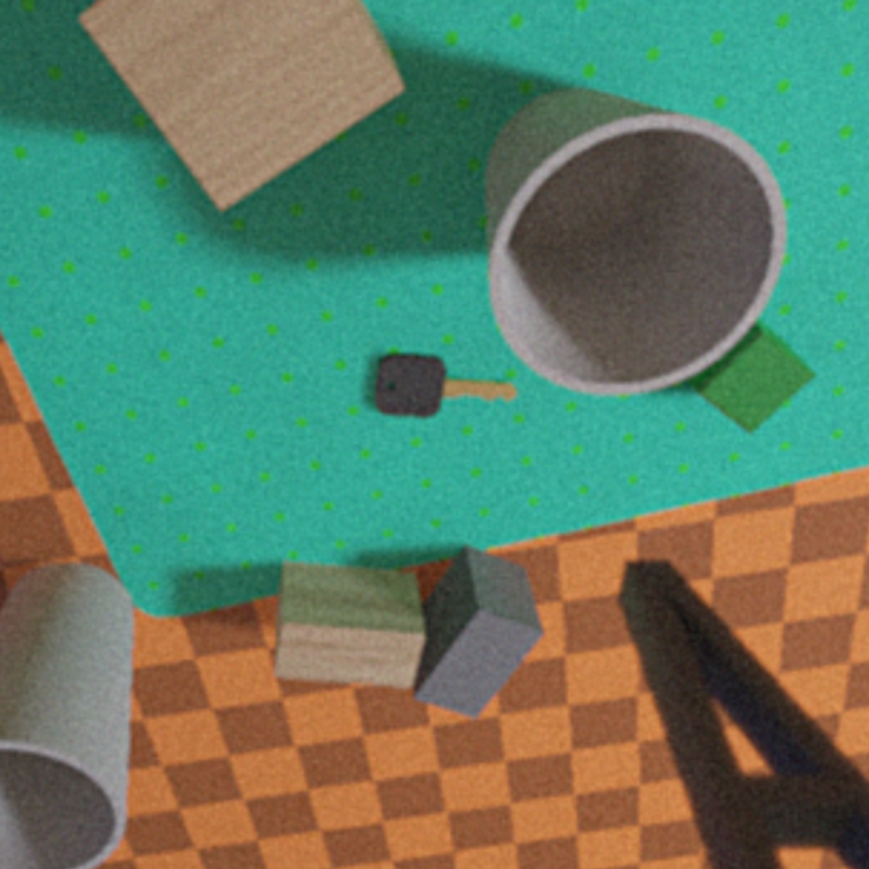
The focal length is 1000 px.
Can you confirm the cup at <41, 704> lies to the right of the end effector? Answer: no
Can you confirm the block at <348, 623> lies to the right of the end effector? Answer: yes
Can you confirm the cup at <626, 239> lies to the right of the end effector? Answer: yes
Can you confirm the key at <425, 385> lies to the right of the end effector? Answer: yes
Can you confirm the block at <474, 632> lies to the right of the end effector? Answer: yes
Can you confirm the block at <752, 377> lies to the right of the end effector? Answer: yes
